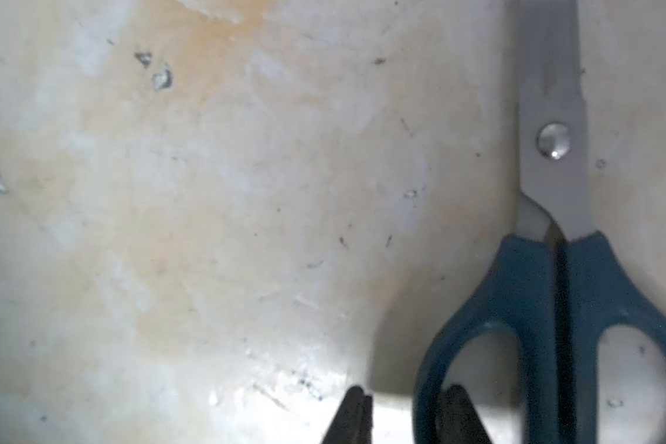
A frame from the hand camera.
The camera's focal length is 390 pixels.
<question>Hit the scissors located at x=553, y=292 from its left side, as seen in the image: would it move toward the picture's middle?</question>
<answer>no</answer>
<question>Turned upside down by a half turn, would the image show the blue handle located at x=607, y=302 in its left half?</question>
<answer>yes</answer>
